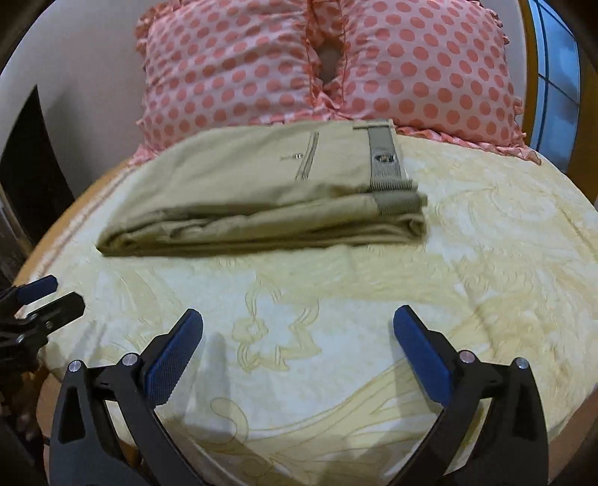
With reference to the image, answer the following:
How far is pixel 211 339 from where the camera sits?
11.9 centimetres

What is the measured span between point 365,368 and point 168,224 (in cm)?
16.5

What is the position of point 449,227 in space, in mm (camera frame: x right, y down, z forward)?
(122, -14, 158)

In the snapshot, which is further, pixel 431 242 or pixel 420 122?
pixel 420 122

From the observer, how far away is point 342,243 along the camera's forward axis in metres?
0.16

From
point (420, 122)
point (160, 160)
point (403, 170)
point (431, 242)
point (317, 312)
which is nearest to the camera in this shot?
point (317, 312)

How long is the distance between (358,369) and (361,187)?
0.384ft

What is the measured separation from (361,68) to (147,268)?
0.45 metres

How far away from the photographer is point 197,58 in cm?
32.2

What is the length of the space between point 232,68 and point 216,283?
1.360ft

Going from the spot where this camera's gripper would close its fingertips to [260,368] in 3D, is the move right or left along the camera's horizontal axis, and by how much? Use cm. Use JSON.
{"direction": "left", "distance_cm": 2.1}

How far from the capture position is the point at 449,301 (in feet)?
0.38

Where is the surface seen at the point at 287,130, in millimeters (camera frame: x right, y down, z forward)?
(-15, -148, 274)

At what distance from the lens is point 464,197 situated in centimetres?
18.5

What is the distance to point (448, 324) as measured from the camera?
4.13 inches

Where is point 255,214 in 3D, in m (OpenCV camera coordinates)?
(-0.030, -0.021, 0.158)

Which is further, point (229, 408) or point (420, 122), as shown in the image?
point (420, 122)

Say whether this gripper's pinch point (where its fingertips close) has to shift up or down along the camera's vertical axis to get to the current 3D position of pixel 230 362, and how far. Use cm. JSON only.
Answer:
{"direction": "down", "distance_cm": 2.7}

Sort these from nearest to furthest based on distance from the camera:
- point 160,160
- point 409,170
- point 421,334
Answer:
point 421,334
point 409,170
point 160,160

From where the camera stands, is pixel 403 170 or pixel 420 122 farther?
pixel 420 122

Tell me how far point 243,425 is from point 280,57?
501 mm

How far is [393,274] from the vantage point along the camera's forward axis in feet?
0.45

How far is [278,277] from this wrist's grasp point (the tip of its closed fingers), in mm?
28

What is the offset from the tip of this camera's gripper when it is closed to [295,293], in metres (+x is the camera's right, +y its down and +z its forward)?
(-0.003, -0.007, 0.008)

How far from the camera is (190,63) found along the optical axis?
32.7cm

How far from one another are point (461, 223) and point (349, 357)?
5.68 inches

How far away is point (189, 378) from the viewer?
0.10m
